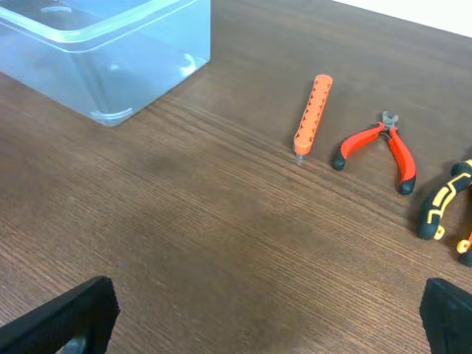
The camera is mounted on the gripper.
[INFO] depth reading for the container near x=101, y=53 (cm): 26.1
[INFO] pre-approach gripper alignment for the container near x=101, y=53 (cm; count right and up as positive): -13.6, 5.4
